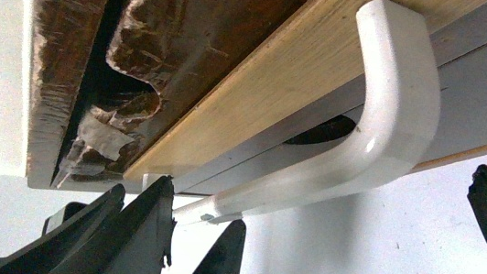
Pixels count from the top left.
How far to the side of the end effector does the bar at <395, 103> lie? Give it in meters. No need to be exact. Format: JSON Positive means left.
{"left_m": -0.01}
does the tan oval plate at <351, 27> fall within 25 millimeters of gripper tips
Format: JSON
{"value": false}
